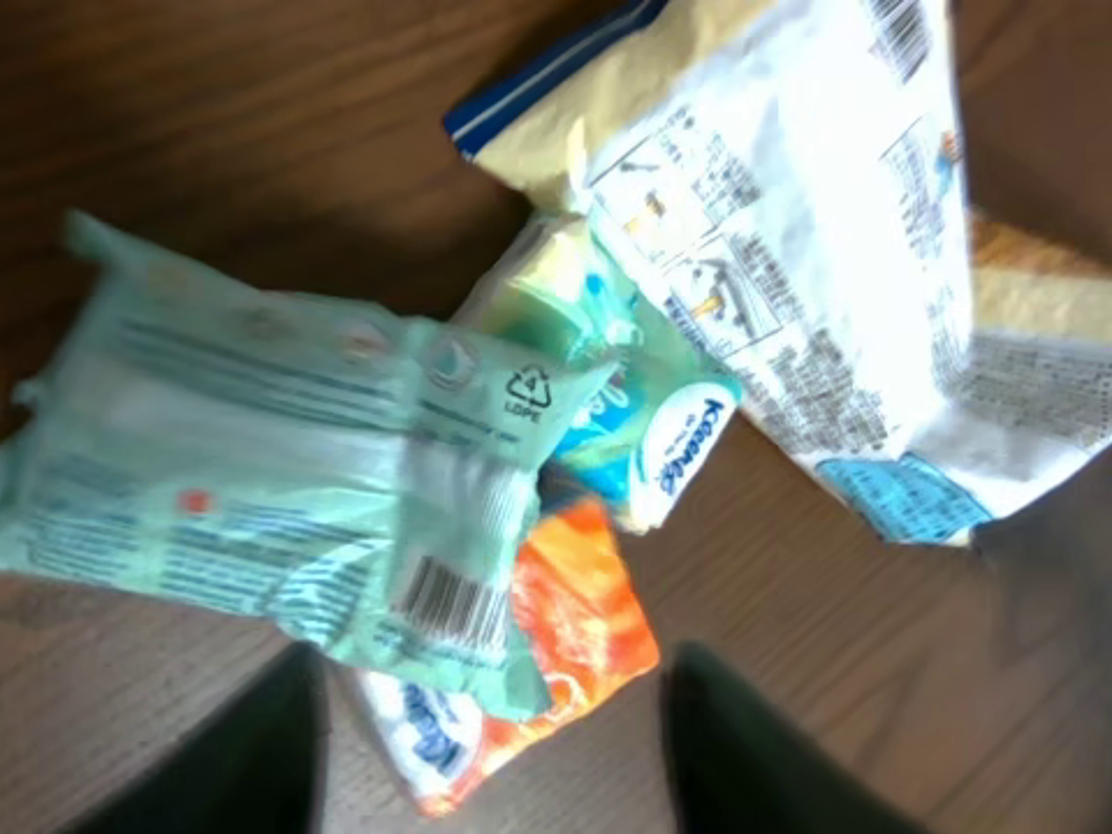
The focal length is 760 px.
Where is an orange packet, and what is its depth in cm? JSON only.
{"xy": [578, 610], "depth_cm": 18.5}
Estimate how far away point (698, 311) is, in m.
0.196
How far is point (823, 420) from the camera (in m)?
0.207
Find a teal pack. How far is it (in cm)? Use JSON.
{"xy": [274, 462], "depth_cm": 14.2}
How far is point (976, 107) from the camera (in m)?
0.300
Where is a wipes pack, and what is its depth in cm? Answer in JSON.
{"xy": [751, 112], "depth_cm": 17.5}
